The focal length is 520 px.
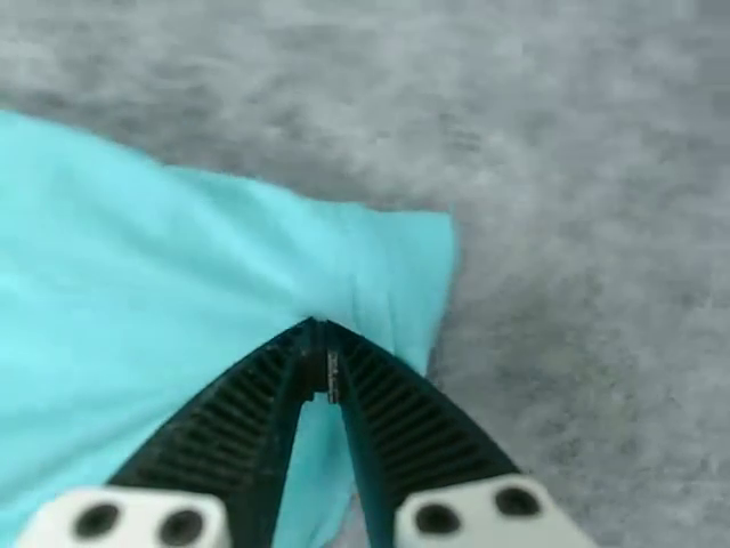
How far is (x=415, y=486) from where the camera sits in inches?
3.25

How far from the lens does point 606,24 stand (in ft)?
0.356

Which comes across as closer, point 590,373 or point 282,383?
point 282,383

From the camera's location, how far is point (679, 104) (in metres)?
0.115

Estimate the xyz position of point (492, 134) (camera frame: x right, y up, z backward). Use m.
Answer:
(0.029, 0.029, -0.113)

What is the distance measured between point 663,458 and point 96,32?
0.569 ft

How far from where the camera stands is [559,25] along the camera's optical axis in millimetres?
108

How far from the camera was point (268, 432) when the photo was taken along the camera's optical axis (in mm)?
93

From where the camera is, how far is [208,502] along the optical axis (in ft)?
0.245

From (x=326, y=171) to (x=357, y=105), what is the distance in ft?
0.050

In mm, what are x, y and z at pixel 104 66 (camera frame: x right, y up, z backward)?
(-51, 40, -105)

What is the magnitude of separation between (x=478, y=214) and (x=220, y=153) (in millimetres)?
59

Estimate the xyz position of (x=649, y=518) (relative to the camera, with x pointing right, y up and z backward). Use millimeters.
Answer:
(85, -73, -150)

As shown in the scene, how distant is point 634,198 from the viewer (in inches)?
4.77

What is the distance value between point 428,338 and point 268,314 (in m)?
0.040

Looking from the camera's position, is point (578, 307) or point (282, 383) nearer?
point (282, 383)

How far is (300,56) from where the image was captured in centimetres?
10.6

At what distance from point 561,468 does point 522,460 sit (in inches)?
0.45

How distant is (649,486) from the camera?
14.7 cm

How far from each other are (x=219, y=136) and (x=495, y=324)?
7.8 cm
